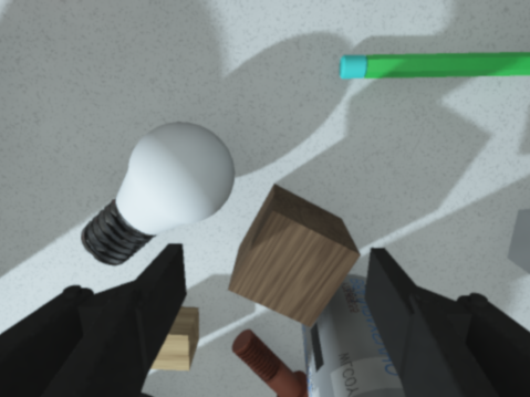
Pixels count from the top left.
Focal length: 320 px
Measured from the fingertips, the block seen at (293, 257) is 0.4 inches away.
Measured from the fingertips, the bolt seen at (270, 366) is 3.4 inches away.
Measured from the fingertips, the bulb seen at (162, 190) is 2.2 inches away.
